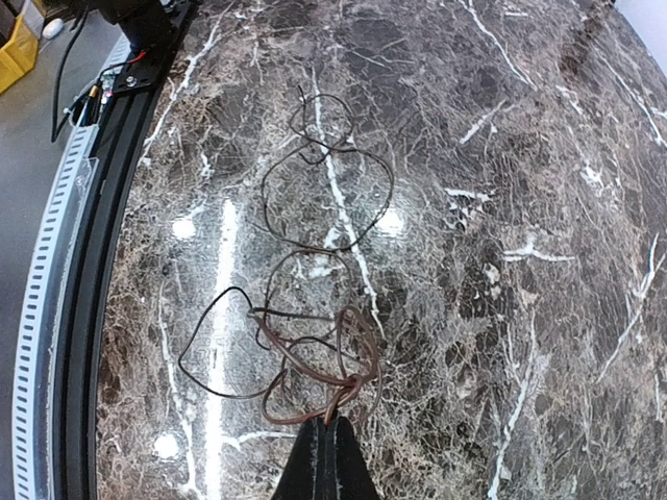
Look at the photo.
1. Does point column 271, row 292 appear closer to the camera than point column 328, row 85 in this picture?
yes
2. Distance to point column 163, row 155 exceeds distance to point column 412, row 461 by how much?
11.0 centimeters
3. Between point column 139, row 183 and point column 331, row 27, what's closest to the camera?
point column 139, row 183
